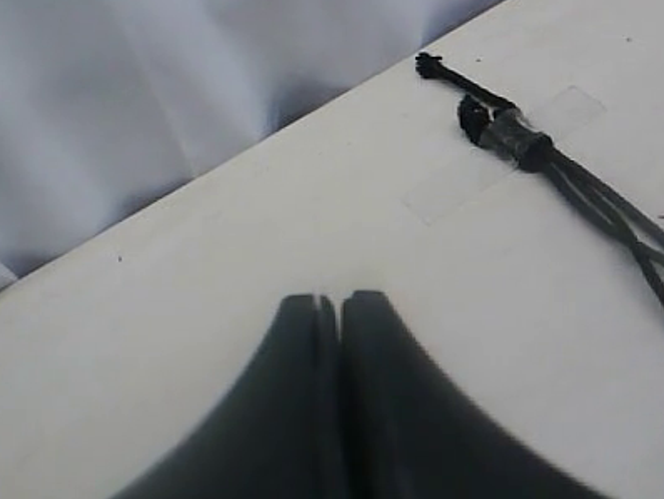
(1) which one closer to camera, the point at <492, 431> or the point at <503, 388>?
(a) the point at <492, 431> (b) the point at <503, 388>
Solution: (a) the point at <492, 431>
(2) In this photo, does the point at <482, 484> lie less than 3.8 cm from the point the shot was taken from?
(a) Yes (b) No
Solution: (b) No
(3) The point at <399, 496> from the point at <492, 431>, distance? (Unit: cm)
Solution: 1.7 cm
